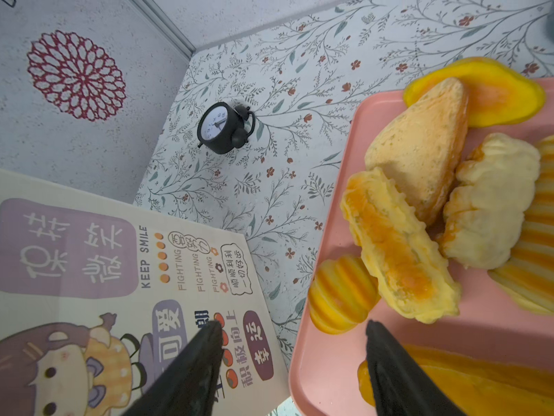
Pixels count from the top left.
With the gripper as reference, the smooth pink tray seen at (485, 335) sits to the right.
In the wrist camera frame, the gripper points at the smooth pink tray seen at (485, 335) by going down.
